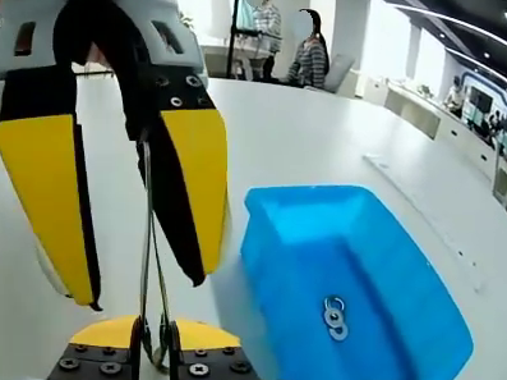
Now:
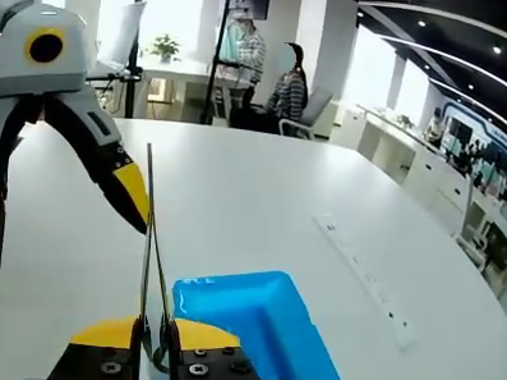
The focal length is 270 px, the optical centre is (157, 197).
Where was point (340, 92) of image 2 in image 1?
[359, 61]
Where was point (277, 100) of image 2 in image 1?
[299, 68]
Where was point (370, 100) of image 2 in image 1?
[389, 70]
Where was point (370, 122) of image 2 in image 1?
[392, 89]
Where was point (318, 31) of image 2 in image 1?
[331, 1]
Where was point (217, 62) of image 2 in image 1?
[235, 31]
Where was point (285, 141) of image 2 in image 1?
[317, 95]
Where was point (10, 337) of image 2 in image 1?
[20, 291]
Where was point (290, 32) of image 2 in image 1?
[303, 3]
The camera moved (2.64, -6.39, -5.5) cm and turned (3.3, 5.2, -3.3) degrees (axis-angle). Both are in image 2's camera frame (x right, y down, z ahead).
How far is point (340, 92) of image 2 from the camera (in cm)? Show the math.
Same point in image 1: (359, 61)
Lens distortion: too large to triangulate
Depth by eye: about 346.3 cm
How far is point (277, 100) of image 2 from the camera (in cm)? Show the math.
Same point in image 1: (299, 68)
Lens distortion: too large to triangulate
Depth by eye: about 195.9 cm
